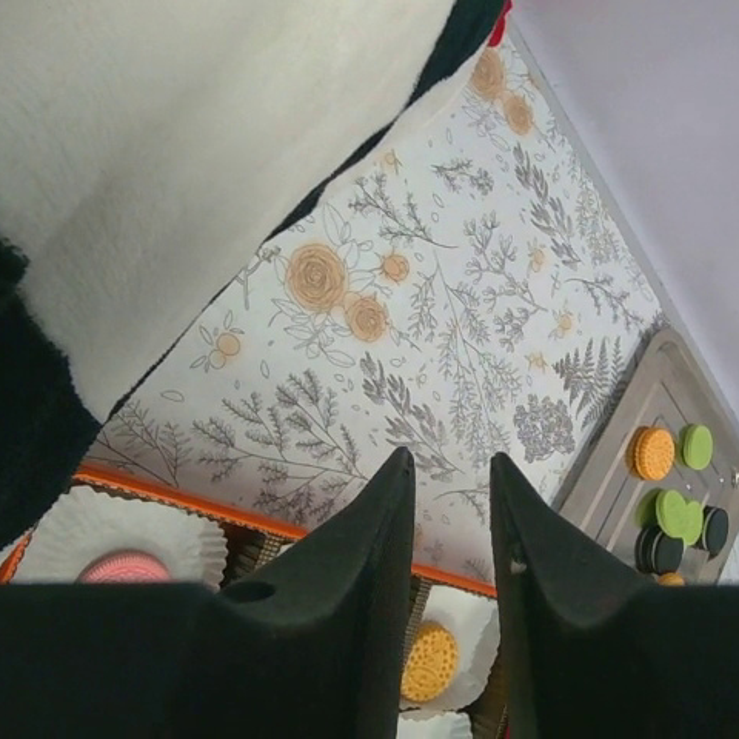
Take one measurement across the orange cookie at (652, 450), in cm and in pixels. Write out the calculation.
Actual size: about 4.7 cm
Edge pixels: (652, 427), (652, 479)
Apparent size = 479 - 427 = 52 px
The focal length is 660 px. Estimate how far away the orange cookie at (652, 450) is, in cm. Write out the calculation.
Depth = focal length * actual size / apparent size = 660 * 4.7 / 52 = 59.7 cm
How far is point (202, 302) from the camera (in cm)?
16.6
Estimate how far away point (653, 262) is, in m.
0.607
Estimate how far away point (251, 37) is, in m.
0.115
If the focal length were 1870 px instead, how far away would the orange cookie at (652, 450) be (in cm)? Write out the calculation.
Depth = focal length * actual size / apparent size = 1870 * 4.7 / 52 = 169.0 cm
